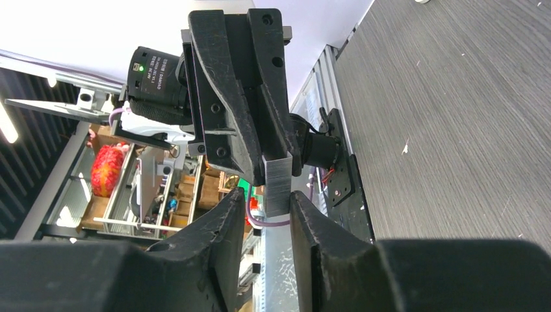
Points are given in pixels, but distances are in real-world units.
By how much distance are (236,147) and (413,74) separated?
333 mm

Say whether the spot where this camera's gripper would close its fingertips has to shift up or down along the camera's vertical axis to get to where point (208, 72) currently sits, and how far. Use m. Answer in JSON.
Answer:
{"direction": "up", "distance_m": 0.068}

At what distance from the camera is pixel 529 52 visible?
25.4cm

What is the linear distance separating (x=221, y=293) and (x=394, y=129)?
1.290ft

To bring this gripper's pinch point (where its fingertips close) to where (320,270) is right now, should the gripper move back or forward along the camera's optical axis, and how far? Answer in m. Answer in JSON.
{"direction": "back", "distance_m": 0.098}

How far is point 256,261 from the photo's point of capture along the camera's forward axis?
884 mm

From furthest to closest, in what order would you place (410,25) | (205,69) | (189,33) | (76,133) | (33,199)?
(76,133)
(33,199)
(410,25)
(189,33)
(205,69)

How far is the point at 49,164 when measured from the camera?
3738 mm

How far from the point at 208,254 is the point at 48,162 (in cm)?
469.0

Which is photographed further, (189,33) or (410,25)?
(410,25)

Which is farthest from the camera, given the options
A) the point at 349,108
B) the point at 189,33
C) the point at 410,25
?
the point at 349,108

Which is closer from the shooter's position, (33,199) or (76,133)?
(33,199)

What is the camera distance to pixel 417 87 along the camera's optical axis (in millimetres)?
379

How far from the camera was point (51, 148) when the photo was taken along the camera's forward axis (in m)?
3.71

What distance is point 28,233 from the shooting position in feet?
11.01

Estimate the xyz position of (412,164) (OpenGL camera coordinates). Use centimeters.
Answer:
(18.1, -0.6, -36.1)

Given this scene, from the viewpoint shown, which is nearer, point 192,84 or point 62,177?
point 192,84

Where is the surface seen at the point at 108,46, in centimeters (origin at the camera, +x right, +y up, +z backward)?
(-40.1, 27.7, -68.3)

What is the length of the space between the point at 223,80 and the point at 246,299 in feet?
2.99

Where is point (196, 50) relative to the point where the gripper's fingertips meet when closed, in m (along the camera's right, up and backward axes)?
(-0.042, 0.084, -0.019)

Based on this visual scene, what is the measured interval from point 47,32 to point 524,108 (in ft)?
2.92

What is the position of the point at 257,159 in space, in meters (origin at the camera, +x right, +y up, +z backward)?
(-0.007, 0.000, -0.132)

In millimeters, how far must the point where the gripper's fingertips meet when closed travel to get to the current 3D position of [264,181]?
19

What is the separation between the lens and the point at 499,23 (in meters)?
0.28

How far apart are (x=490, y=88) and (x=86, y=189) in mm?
4410

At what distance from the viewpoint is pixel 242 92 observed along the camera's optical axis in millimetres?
155

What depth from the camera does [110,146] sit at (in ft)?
12.21
